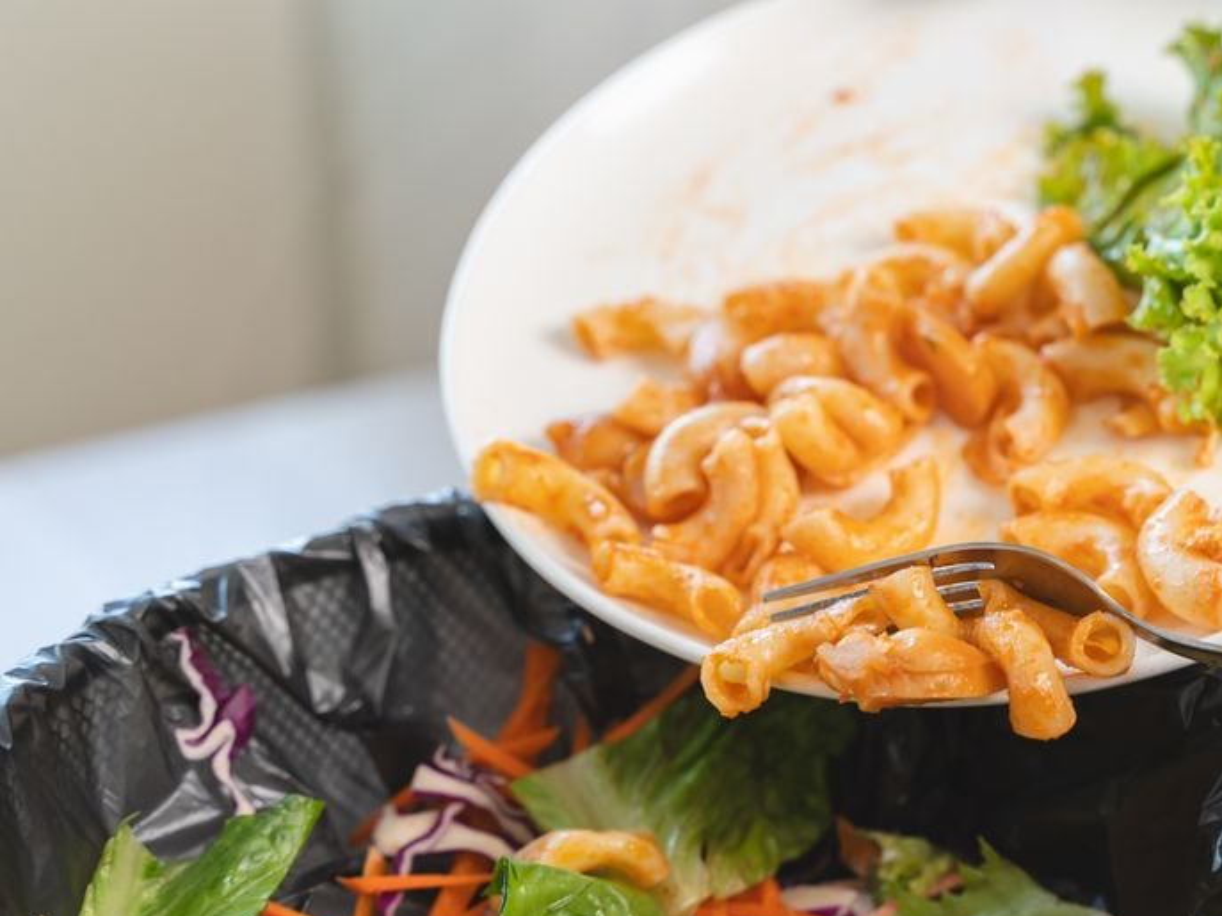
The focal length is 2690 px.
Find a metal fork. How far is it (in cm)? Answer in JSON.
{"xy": [1089, 594], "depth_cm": 54.2}
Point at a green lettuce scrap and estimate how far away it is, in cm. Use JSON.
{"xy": [705, 790], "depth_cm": 59.6}
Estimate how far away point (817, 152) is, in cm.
68.4
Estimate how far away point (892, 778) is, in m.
0.62
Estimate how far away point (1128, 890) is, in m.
0.58
